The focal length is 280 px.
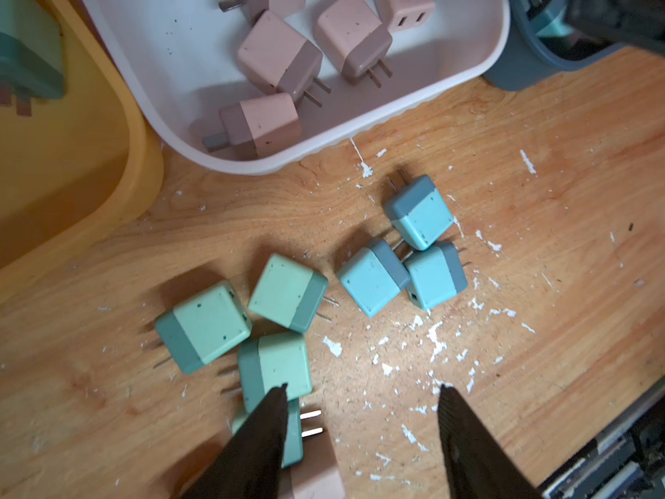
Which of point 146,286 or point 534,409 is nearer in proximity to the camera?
point 146,286

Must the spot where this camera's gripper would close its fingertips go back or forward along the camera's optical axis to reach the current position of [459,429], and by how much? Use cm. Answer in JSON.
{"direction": "back", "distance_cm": 2.3}

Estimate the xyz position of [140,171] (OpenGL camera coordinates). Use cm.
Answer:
(-9.4, 3.6, -14.7)

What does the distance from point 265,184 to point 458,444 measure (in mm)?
195

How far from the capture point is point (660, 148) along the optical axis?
11.82 inches

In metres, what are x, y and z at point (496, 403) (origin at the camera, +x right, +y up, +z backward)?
(0.163, -0.143, -0.265)

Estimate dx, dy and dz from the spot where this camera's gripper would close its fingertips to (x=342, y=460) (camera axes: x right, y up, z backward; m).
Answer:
(0.000, -0.118, -0.143)

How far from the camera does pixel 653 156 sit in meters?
0.30

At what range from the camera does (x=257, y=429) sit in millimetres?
77

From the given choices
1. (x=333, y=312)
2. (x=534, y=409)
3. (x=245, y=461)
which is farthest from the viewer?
(x=534, y=409)

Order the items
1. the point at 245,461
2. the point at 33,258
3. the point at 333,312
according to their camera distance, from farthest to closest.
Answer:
the point at 333,312 → the point at 33,258 → the point at 245,461

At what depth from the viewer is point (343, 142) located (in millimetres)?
231

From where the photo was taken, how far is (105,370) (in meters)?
0.21

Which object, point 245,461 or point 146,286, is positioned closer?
point 245,461

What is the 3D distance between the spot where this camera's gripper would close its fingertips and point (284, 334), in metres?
0.12

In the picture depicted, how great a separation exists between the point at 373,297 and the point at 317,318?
0.166 ft

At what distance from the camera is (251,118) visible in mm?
175

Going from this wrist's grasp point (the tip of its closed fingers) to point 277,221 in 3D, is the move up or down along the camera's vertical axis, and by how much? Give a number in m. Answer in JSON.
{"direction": "up", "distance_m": 0.069}

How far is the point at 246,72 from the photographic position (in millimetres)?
201

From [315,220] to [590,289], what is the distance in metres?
0.31

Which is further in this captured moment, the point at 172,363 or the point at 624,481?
the point at 624,481

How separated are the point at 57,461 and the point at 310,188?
0.779 feet

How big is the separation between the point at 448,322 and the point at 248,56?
0.836 ft

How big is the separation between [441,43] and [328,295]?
0.22 meters

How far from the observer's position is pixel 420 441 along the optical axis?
0.823 ft

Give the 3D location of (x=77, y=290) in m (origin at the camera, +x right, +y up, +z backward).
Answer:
(-0.166, -0.025, -0.202)

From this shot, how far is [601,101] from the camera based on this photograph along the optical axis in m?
0.28
